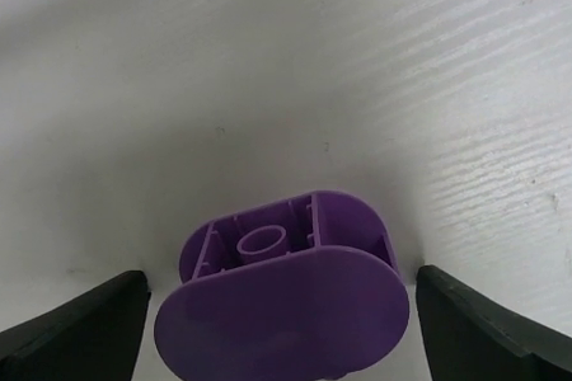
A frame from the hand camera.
sideways offset of the purple lego at column 291, row 297 from fingertips	Right 0.4 cm.
